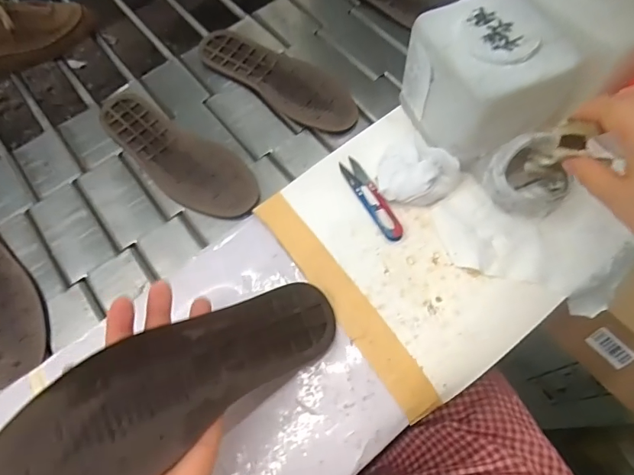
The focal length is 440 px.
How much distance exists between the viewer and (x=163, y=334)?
1.031 feet

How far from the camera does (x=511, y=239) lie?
42.0 centimetres

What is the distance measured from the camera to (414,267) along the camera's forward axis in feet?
1.361

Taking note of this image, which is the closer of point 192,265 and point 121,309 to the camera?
point 121,309

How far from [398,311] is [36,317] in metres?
0.379

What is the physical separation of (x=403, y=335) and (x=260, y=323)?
128 mm

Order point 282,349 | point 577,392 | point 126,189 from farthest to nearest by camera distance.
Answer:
point 577,392, point 126,189, point 282,349

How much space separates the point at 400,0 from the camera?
63.8 centimetres

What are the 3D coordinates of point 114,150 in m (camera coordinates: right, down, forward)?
(-0.257, -0.110, 0.565)

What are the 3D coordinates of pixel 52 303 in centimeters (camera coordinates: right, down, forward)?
(-28.7, 7.2, 48.2)

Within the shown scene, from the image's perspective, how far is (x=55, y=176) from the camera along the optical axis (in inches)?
21.94

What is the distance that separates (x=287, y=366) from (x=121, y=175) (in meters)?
0.343

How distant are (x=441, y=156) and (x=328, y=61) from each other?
0.845 feet

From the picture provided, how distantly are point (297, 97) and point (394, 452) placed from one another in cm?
45.6

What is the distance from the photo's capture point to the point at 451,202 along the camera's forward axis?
438 millimetres

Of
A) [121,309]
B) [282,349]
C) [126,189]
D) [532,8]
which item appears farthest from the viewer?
[126,189]

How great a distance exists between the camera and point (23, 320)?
469mm

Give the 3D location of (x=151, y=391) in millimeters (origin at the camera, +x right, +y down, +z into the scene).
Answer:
(-110, 102, 296)

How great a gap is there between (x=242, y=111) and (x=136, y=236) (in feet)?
0.682

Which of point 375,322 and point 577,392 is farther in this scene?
point 577,392

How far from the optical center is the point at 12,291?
1.589 ft

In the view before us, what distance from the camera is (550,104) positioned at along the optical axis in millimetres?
402
